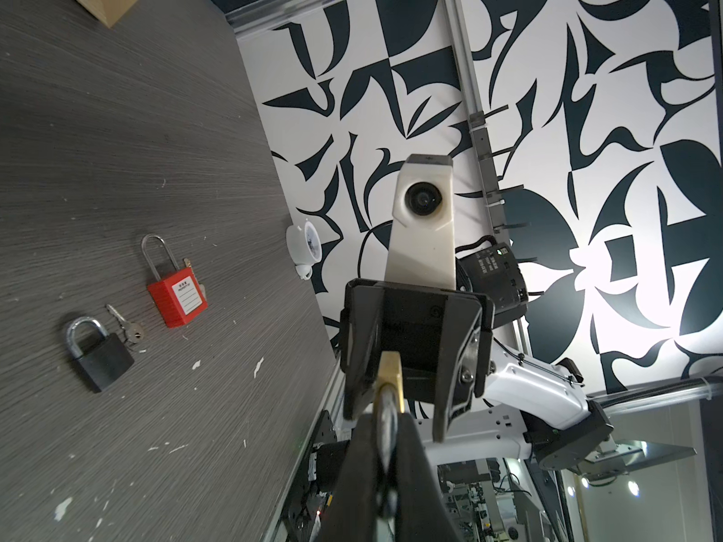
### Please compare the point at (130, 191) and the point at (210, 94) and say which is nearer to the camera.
the point at (130, 191)

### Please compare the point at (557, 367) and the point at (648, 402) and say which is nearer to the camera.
the point at (557, 367)

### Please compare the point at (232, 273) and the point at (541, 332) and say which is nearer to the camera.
the point at (232, 273)

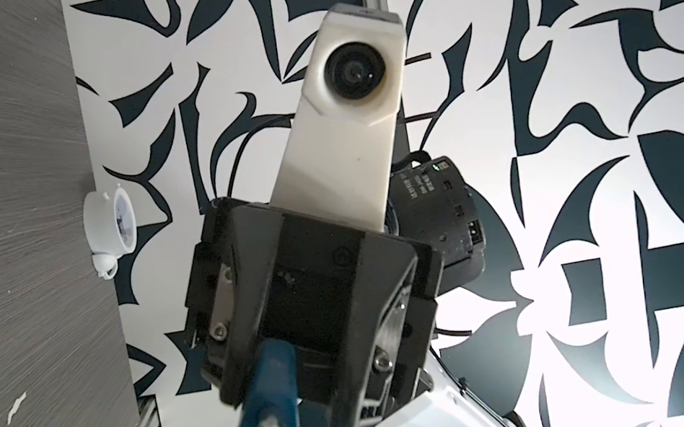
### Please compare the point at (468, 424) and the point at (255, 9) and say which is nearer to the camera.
the point at (468, 424)

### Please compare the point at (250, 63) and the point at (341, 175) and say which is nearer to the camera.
the point at (341, 175)

